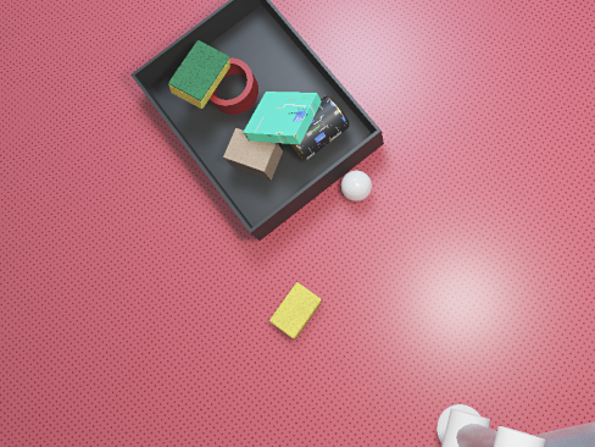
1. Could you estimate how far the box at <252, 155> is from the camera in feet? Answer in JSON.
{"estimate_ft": 4.2}
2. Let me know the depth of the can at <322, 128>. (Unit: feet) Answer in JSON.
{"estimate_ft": 4.2}
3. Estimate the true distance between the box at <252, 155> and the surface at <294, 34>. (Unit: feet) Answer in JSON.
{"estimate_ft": 0.8}
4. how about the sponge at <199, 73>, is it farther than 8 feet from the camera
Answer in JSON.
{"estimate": false}
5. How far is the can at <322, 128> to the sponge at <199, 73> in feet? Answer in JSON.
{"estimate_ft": 0.8}
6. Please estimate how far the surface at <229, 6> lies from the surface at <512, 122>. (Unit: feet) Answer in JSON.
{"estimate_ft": 1.9}
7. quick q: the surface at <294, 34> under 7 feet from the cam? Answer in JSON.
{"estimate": true}
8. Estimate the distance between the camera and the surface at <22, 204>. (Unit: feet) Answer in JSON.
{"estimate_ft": 4.7}
